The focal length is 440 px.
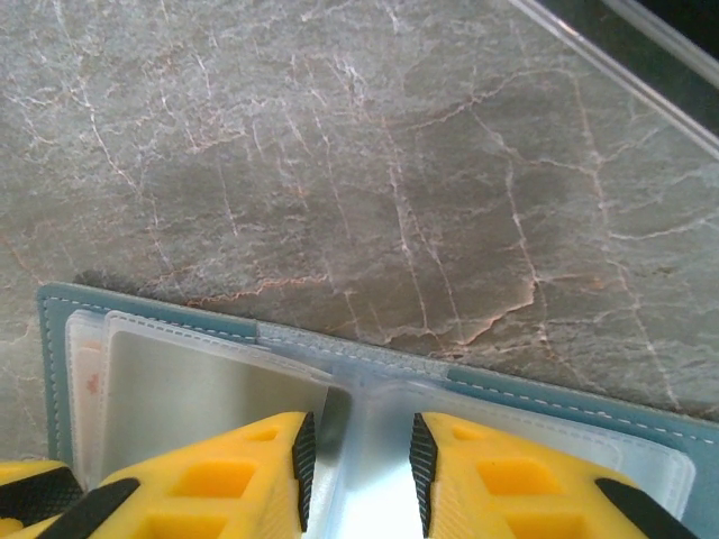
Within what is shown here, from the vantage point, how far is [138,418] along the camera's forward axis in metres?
0.108

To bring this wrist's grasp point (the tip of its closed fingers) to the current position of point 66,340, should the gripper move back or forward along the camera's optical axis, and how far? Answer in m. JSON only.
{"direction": "forward", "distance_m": 0.020}

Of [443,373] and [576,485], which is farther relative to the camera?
[443,373]

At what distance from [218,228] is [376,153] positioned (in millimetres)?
39

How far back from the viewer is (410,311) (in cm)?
9.1

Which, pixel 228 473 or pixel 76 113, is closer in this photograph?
pixel 228 473

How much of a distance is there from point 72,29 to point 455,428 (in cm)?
11.5

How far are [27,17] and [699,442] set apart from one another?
0.163 meters

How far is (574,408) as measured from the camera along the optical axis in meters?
0.085

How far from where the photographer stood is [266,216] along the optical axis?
94mm

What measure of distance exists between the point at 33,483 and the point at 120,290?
0.050m

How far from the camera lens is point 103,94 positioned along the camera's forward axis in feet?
0.316

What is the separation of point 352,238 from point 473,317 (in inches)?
1.15

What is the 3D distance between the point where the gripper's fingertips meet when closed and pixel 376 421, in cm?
0.4

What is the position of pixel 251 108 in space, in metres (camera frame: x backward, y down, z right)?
(-0.089, -0.032, -0.023)

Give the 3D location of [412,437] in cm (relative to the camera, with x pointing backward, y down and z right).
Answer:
(-9.1, 3.6, 1.0)

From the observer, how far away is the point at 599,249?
79 mm

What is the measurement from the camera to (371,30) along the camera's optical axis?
0.261 ft

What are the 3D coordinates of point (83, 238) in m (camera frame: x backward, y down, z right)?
(-0.107, -0.007, -0.069)

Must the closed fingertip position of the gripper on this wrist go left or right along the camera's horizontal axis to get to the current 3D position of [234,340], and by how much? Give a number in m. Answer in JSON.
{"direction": "left", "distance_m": 0.029}

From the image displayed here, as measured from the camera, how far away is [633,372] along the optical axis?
83 millimetres

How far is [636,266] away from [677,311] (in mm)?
11

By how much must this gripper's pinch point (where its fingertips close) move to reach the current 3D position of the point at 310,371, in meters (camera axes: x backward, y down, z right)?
(0.000, -0.013, -0.012)

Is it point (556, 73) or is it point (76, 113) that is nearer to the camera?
point (556, 73)

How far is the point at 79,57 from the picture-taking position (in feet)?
0.314
